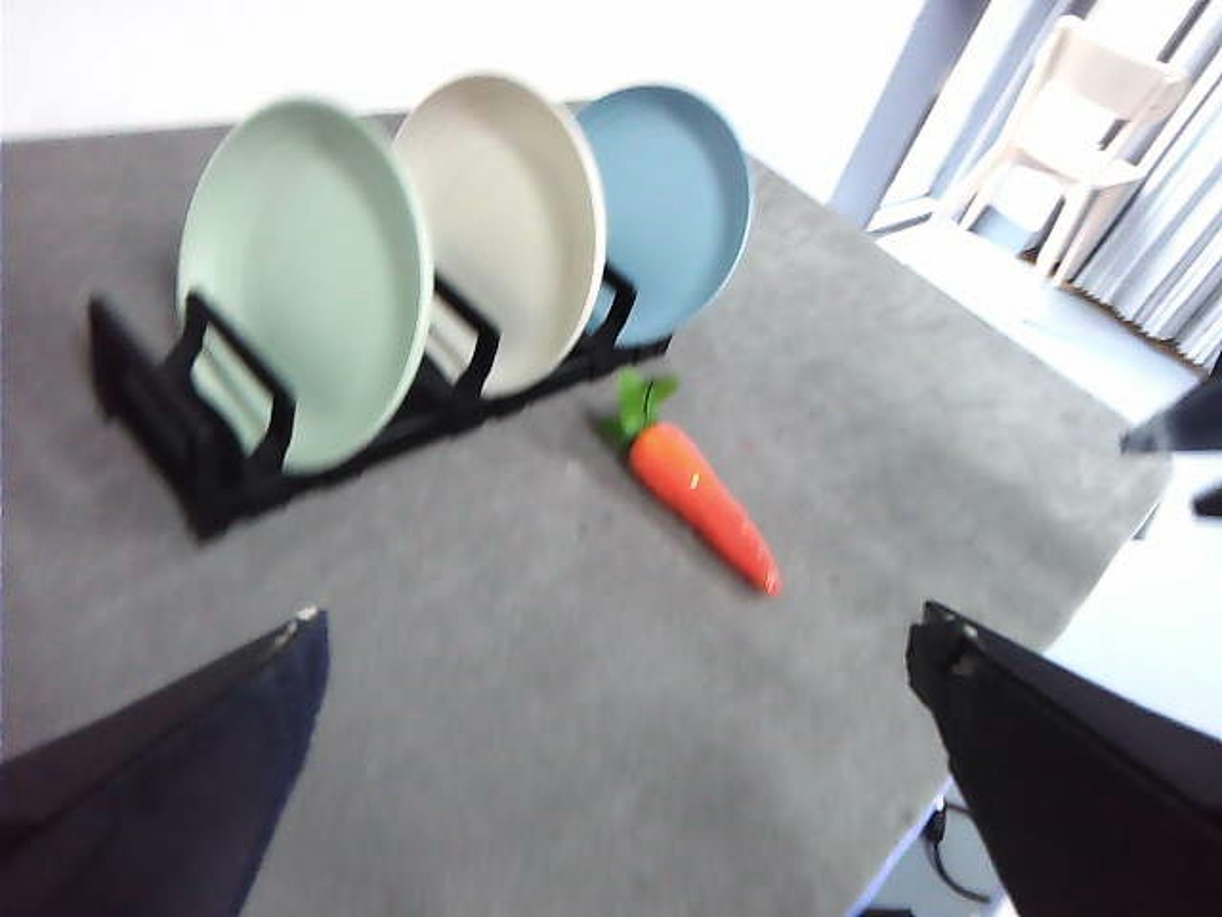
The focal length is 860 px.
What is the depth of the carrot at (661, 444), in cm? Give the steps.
Physical size ≈ 14.6 cm
Edge pixels: (622, 374), (727, 562)
Size in the image = √((727 − 622)² + (562 − 374)²) = 215 px
Distance = focal length × physical size / size in the image = 860 × 14.6 / 215 = 58.4 cm
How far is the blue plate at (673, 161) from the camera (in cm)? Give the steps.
Physical size ≈ 18.1 cm
Edge pixels: (653, 86), (694, 311)
Size in the image = √((694 − 653)² + (311 − 86)²) = 229 px
Distance = focal length × physical size / size in the image = 860 × 18.1 / 229 = 68.0 cm
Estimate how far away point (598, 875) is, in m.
0.403
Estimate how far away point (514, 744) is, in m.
0.436
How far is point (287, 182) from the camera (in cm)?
50.8
